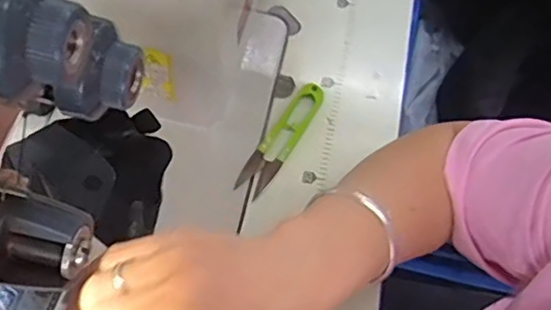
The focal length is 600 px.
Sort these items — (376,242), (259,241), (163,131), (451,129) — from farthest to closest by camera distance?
(163,131), (451,129), (376,242), (259,241)

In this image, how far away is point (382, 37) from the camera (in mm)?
582

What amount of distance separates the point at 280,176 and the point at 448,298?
8.35 inches

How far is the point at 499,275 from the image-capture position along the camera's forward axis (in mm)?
403

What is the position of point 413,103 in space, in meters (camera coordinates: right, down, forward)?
(0.180, -0.067, 0.785)

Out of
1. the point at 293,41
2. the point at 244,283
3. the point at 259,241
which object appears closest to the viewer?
the point at 244,283

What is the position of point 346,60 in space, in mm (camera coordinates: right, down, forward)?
(67, -88, 562)

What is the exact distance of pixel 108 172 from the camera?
303 millimetres

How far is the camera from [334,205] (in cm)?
34.4

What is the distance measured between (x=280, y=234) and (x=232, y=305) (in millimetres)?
60

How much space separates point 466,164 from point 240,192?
18.7 centimetres

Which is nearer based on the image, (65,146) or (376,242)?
(65,146)

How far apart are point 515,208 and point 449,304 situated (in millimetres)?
253

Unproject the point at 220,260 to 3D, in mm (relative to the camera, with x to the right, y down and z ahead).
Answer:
(-25, 49, 278)

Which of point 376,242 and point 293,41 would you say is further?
point 293,41

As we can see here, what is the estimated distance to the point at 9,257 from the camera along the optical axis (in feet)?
0.455

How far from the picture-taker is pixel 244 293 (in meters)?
0.269

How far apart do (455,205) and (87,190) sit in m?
0.228

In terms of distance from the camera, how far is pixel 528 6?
2.357 ft

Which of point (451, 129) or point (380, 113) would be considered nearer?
point (451, 129)

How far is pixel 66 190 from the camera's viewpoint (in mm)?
289

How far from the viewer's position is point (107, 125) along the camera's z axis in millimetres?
370

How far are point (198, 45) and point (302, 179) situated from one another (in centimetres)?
14.2
